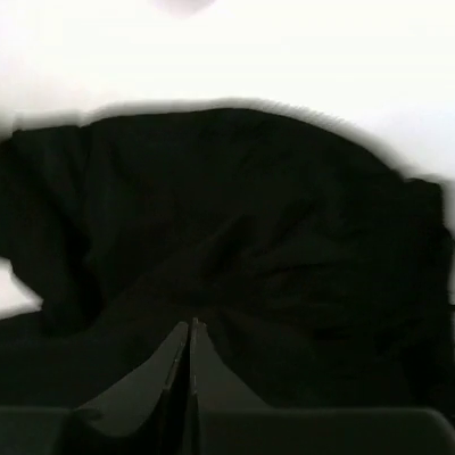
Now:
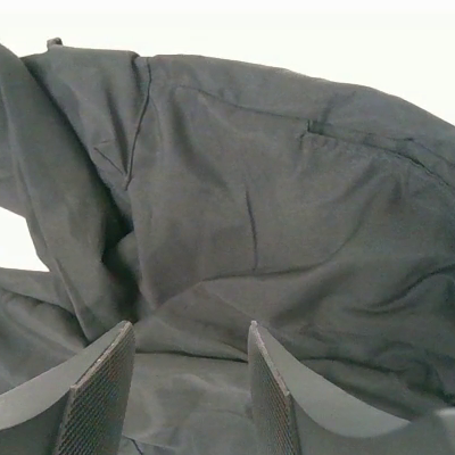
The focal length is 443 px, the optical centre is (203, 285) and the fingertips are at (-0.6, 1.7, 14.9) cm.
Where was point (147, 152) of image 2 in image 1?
[94, 182]
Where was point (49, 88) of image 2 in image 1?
[20, 151]
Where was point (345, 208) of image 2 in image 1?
[237, 180]
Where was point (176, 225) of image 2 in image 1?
[123, 230]
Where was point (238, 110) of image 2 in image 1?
[155, 133]
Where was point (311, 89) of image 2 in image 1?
[198, 110]
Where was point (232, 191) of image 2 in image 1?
[160, 192]
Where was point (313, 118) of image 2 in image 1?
[203, 126]
